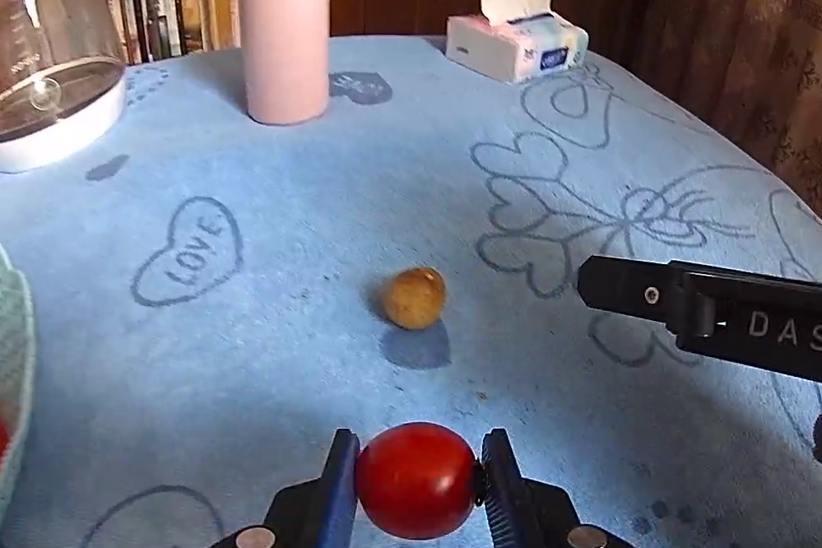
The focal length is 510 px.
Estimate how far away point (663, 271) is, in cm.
14.3
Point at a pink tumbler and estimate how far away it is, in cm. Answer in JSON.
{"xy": [285, 20], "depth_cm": 28.8}
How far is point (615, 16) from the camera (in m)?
1.02
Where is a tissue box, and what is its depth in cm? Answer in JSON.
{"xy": [517, 40], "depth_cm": 40.2}
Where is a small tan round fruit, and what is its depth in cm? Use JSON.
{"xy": [415, 298], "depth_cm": 20.8}
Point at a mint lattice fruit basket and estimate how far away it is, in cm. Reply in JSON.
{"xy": [2, 307], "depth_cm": 16.0}
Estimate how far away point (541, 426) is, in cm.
18.8
